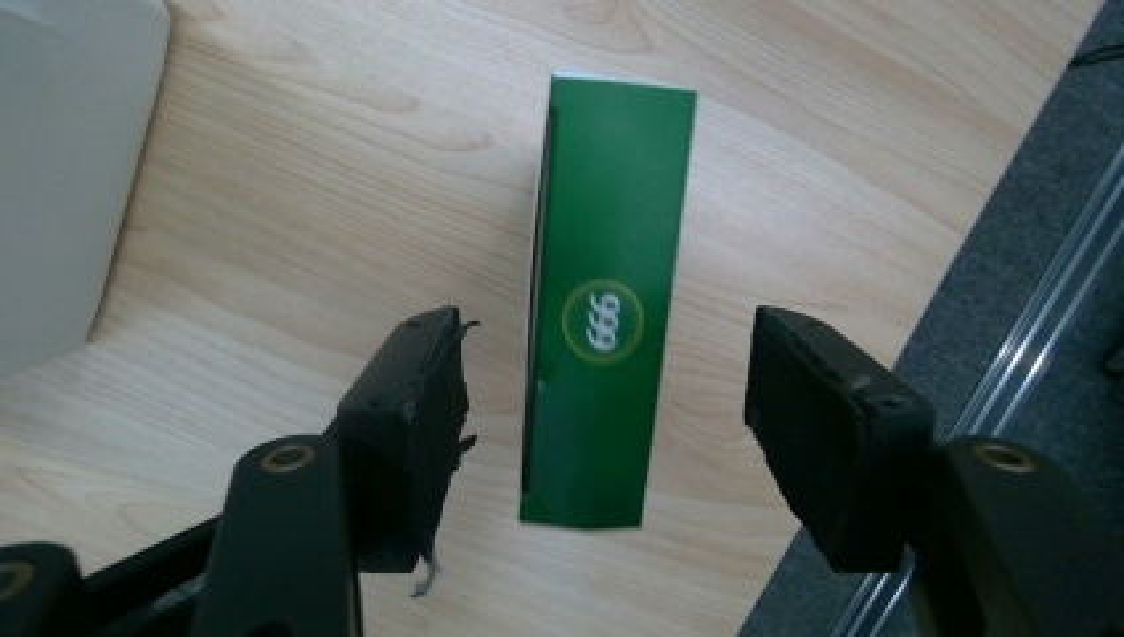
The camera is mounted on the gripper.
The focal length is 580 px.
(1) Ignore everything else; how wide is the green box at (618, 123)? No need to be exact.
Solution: Around 1 inch.
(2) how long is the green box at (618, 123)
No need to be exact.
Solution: Around 3 inches.
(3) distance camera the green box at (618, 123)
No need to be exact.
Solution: Around 4 inches.
